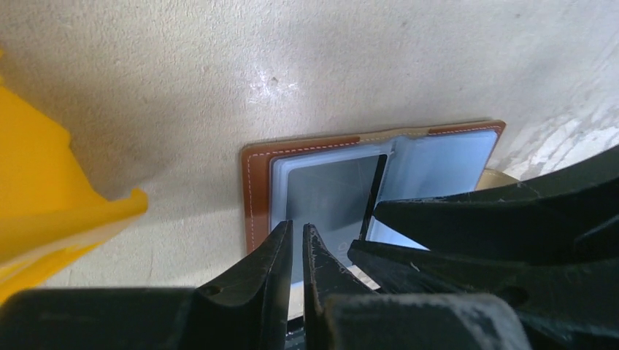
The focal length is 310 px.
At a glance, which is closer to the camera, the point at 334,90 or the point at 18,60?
the point at 18,60

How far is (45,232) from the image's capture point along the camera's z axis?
64 mm

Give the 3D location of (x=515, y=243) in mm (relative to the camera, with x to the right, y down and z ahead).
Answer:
(92, 30, 142)

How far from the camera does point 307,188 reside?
0.504 feet

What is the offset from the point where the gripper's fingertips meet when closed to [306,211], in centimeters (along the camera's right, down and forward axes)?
(0.4, -0.7, 1.3)

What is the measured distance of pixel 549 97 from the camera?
0.20m

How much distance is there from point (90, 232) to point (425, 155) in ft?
0.50

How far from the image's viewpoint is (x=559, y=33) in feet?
0.57

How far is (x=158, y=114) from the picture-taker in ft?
0.38

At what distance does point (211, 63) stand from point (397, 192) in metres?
0.12

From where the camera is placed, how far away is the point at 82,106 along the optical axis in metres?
0.10

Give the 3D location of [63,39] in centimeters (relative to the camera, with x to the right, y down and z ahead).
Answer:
(-7.6, -4.2, 9.3)

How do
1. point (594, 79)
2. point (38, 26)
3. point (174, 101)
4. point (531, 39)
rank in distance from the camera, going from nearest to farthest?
point (38, 26) → point (174, 101) → point (531, 39) → point (594, 79)

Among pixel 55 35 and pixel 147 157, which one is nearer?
pixel 55 35

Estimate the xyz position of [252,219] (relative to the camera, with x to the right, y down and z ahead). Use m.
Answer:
(-0.031, 0.021, 0.156)

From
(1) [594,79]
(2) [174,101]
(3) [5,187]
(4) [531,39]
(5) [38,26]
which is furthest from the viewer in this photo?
(1) [594,79]

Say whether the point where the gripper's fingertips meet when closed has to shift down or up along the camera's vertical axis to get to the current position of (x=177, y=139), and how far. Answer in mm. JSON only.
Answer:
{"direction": "up", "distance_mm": 39}

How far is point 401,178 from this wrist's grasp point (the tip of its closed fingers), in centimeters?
6.6

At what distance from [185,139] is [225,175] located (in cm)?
2.5

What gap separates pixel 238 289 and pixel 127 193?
0.08 metres

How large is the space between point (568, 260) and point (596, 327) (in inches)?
2.37

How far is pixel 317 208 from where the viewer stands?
0.16 m

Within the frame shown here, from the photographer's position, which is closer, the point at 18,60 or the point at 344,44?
the point at 18,60

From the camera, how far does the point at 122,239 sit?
140mm

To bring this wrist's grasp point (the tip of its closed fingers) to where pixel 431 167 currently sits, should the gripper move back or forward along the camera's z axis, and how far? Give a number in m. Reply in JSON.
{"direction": "forward", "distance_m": 0.029}

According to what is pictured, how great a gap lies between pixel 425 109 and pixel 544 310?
0.11 meters

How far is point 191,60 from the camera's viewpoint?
0.11 meters
